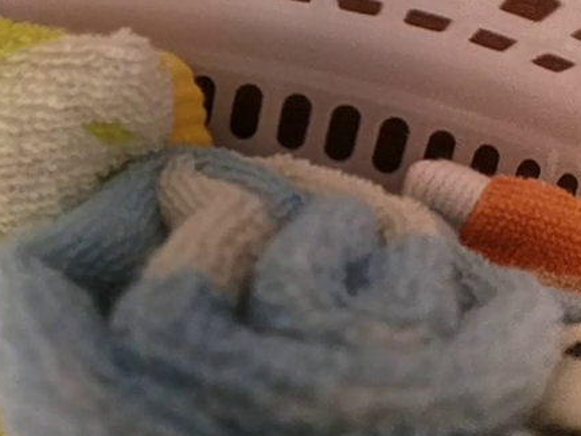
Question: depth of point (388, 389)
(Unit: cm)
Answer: Looks like 4.1cm.

